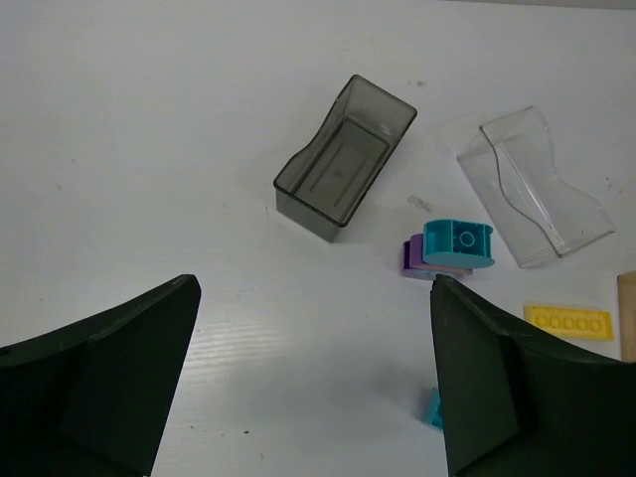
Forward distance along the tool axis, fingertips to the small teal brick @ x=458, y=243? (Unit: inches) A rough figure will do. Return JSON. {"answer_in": 5}
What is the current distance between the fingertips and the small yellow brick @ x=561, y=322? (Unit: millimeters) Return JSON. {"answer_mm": 395}
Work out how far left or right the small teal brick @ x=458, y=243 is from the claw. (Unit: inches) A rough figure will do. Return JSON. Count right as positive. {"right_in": 5}
